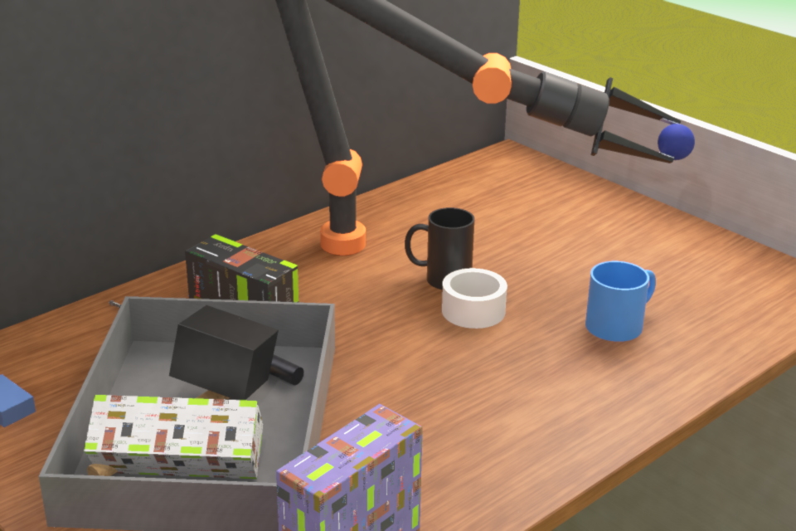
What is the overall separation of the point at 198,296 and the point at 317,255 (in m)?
0.238

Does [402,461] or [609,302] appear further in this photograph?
[609,302]

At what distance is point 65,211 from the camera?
5.802ft

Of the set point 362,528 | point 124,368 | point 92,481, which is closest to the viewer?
point 362,528

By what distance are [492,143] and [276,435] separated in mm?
1027

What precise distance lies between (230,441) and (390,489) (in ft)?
0.911

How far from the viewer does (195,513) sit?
1368 mm

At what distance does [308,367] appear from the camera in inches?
65.96

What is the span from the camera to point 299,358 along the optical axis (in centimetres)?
169.5

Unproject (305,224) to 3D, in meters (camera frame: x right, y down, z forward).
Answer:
(-0.161, -0.071, 2.064)

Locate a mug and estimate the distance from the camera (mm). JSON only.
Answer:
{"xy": [615, 304], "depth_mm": 1720}

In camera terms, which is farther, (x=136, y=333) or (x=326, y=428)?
(x=136, y=333)

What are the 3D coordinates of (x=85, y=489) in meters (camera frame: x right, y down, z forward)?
(-0.357, 0.255, 1.358)

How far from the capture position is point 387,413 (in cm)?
124.0

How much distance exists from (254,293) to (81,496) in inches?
18.19

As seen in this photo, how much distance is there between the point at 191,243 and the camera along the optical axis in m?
1.957

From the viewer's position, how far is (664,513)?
2415 millimetres

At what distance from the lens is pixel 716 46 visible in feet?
18.907
